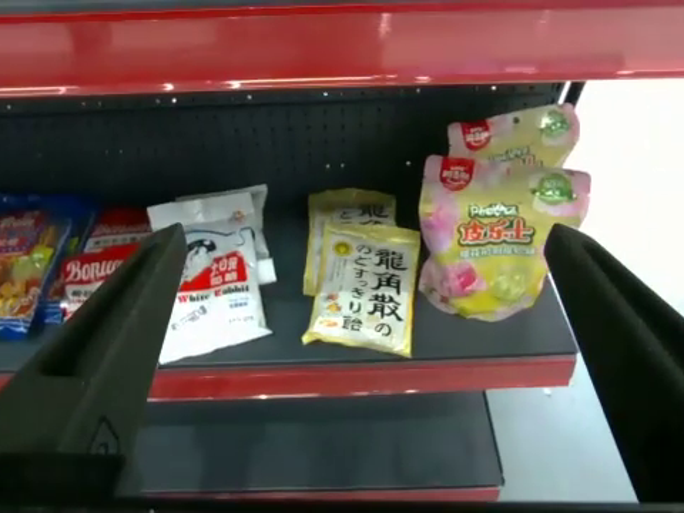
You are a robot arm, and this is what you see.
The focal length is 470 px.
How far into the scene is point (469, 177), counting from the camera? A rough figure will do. 52 centimeters
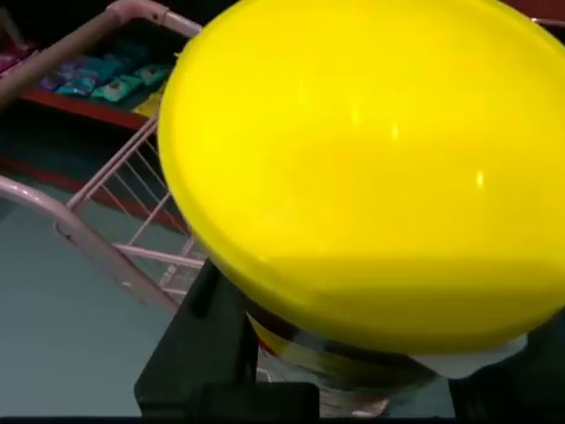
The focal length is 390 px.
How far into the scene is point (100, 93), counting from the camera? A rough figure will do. 122 centimeters
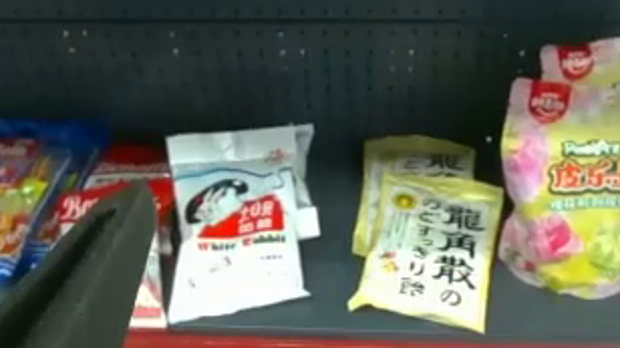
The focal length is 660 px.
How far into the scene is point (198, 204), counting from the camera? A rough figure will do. 72 centimeters
